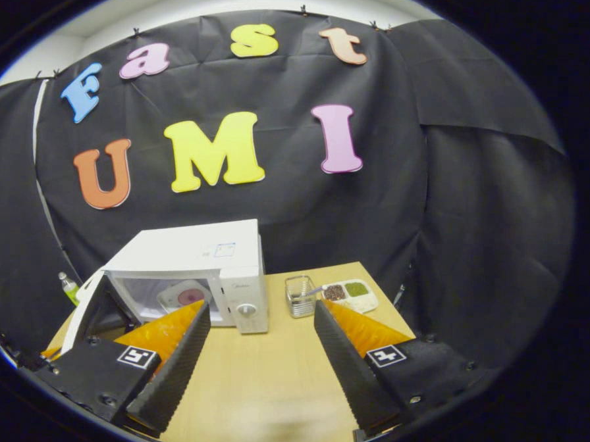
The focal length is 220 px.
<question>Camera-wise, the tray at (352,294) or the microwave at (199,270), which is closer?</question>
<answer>the microwave</answer>
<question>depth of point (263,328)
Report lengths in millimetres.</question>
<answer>463 millimetres</answer>
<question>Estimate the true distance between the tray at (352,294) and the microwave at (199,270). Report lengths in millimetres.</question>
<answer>444 millimetres</answer>
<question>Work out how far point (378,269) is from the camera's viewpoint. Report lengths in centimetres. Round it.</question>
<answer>98 centimetres</answer>
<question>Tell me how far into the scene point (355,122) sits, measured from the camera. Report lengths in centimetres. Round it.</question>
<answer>70 centimetres</answer>
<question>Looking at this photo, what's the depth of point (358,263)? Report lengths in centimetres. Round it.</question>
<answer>79 centimetres</answer>
